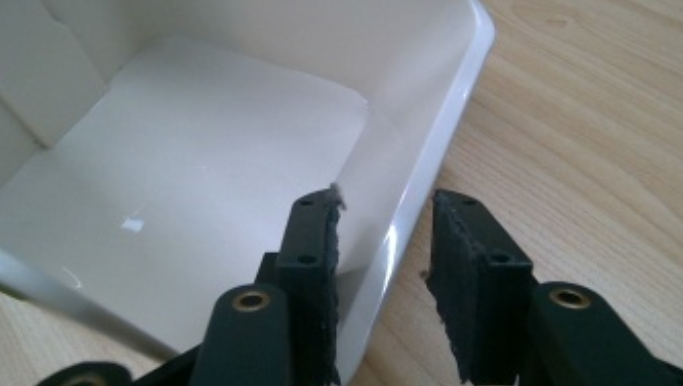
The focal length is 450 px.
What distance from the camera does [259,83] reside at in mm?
206

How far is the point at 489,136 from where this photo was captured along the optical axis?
187 mm

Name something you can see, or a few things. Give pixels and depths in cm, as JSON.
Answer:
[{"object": "tray", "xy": [224, 103], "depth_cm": 20.1}]

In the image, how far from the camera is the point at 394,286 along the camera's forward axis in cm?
15.5

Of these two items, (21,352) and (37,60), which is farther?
(37,60)

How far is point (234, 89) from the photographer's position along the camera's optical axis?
0.205m

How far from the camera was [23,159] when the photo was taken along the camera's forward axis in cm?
18.6

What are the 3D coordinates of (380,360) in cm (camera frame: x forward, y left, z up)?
(14.2, -1.2, -5.3)

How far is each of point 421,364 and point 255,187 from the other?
0.297 feet

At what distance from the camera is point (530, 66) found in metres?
0.207

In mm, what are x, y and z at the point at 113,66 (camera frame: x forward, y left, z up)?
(209, 106, 59)

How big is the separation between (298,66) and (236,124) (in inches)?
1.58

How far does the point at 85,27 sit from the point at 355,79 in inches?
4.60

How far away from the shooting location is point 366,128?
0.190 meters

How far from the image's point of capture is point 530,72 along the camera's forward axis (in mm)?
205

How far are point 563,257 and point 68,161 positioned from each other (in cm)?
19.9

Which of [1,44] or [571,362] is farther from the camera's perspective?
[1,44]

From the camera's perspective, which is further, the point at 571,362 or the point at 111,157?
the point at 111,157
